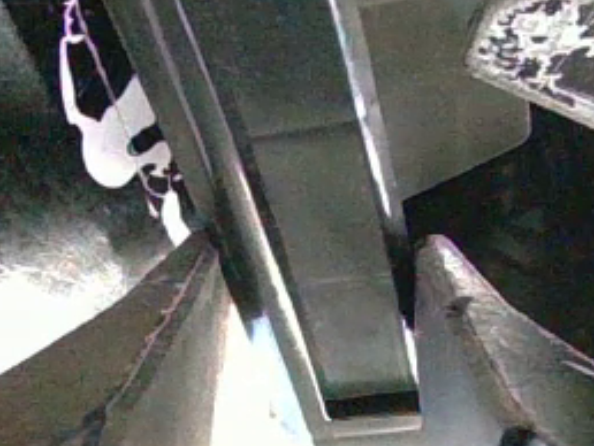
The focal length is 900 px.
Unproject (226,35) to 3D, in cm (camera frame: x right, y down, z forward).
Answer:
(-0.8, -2.2, 10.4)

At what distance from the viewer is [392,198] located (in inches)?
4.92

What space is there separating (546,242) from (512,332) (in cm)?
7.4

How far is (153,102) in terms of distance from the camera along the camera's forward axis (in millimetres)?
115

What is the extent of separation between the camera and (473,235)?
170mm

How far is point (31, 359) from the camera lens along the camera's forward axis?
0.093 metres

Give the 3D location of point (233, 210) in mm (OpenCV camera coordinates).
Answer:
(-9, -2, 124)

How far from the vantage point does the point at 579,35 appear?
0.379 ft

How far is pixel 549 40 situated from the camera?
11.7cm

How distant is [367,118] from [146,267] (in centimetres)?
6.3

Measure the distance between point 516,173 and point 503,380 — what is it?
10.4 centimetres

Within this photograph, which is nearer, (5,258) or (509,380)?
(509,380)

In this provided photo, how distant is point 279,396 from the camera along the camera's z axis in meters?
0.153

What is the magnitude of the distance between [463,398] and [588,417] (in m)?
0.021

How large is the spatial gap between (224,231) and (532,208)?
0.074 m

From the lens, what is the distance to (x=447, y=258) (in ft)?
0.419

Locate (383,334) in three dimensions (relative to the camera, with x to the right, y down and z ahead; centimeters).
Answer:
(1.3, 1.7, 14.0)

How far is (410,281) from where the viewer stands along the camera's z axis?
5.37 inches

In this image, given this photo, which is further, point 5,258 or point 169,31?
point 5,258
